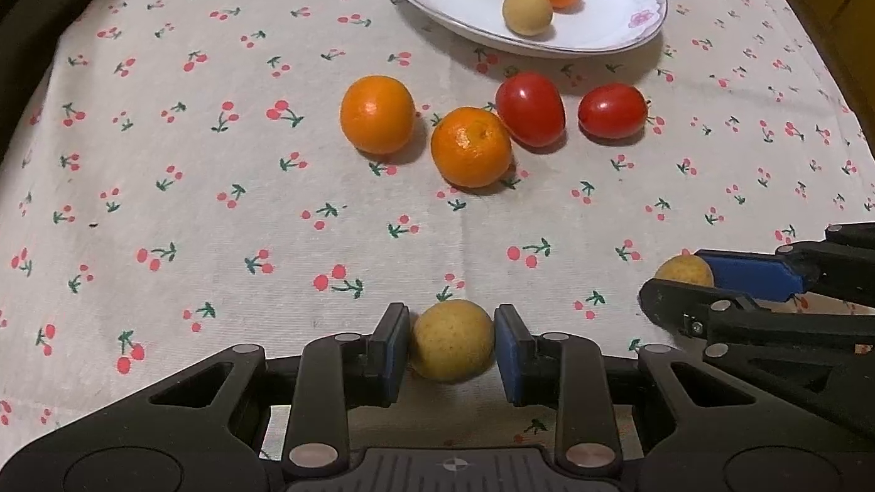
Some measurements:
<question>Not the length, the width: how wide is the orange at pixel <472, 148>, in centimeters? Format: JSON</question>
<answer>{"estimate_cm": 3.3}</answer>
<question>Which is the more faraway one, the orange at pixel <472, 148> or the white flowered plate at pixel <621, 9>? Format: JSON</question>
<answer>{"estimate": "white flowered plate"}</answer>
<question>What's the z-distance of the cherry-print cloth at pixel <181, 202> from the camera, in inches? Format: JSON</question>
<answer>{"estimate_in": 7.3}</answer>
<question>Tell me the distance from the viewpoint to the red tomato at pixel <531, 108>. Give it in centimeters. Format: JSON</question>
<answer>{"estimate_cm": 20.9}</answer>
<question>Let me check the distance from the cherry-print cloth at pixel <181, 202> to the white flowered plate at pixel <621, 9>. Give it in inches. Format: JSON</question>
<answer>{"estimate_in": 11.0}</answer>
